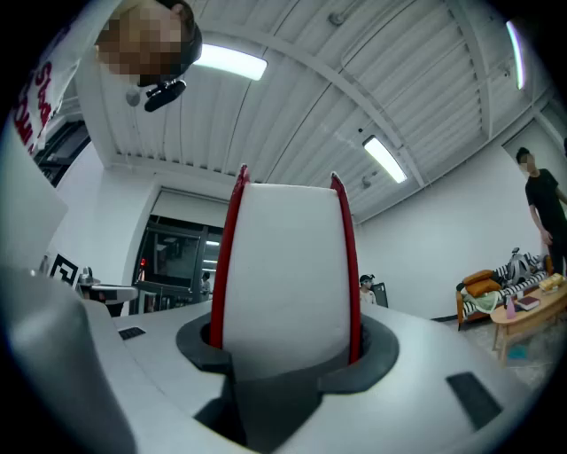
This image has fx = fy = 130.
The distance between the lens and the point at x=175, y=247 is 1.64 m.
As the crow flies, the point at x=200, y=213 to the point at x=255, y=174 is 1.11 m.
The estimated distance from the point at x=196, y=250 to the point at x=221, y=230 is 0.52 m.
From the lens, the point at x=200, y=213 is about 1.94 m away.
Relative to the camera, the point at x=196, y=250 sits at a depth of 1.78 m.
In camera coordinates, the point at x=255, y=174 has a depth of 2.14 m.
